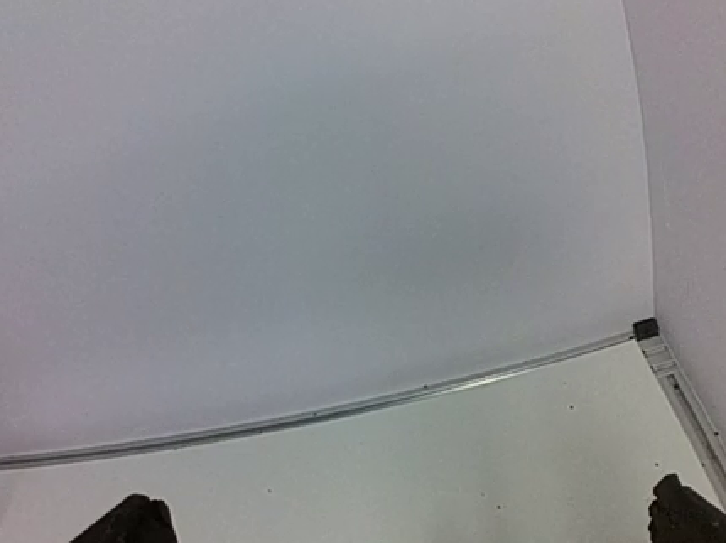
> From where this photo was taken, how far away is pixel [304, 206]? [centimetres] No need to be exact.
61 cm
> From where this photo was taken, how far away is pixel [178, 508]? [centimetres] No need to be exact.
67 cm
> From where this photo was taken, how far away is pixel [306, 333]? [centimetres] No need to be exact.
70 cm
> From where this photo was taken, how far away is pixel [368, 231]? [centimetres] No need to be exact.
62 cm
> From where this photo was taken, how far away is pixel [5, 120]? [centimetres] No need to be exact.
57 cm
